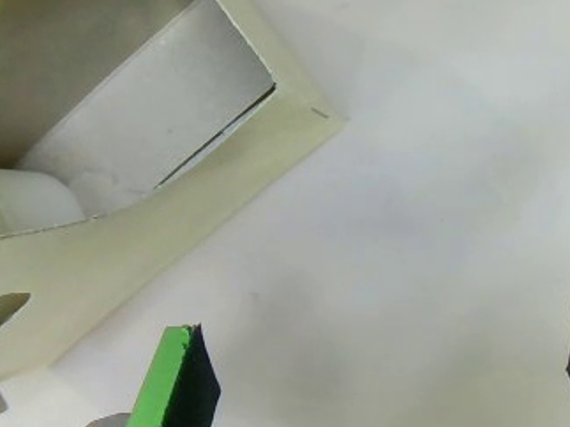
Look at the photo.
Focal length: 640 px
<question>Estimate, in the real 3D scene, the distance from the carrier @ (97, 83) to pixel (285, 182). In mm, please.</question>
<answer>about 98 mm</answer>
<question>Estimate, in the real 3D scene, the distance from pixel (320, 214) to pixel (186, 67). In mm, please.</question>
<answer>about 84 mm</answer>
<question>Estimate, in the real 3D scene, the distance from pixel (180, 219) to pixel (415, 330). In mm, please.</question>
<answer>about 97 mm</answer>
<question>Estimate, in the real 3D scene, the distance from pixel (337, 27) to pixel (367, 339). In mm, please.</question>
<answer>about 123 mm</answer>
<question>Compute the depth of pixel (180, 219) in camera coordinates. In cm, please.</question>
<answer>about 21.3 cm</answer>
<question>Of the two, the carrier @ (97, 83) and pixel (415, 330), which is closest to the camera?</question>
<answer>pixel (415, 330)</answer>
